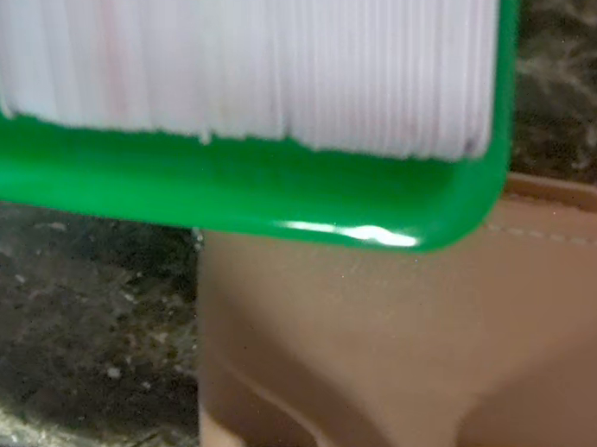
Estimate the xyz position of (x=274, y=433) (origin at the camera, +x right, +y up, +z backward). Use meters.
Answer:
(-0.003, -0.036, -0.115)

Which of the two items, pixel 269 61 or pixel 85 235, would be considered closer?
pixel 269 61

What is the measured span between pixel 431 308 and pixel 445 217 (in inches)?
1.39

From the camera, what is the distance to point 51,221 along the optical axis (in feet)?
0.468

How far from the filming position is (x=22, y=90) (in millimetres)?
72

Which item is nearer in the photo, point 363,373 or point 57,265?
point 363,373

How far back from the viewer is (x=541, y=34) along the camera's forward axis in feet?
0.282

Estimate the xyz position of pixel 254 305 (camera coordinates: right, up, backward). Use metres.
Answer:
(-0.006, -0.013, -0.108)

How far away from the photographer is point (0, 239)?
0.151m

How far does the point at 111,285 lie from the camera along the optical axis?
14.2cm

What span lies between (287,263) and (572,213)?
0.047 metres

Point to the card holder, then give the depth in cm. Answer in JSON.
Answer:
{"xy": [433, 341], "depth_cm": 9.4}

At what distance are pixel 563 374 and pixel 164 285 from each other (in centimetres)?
8.5

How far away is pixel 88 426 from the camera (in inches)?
6.30

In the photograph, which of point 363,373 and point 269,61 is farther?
point 363,373

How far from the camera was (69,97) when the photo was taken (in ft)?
0.228

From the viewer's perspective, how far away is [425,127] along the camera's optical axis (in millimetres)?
53

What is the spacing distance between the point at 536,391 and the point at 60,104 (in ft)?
0.244
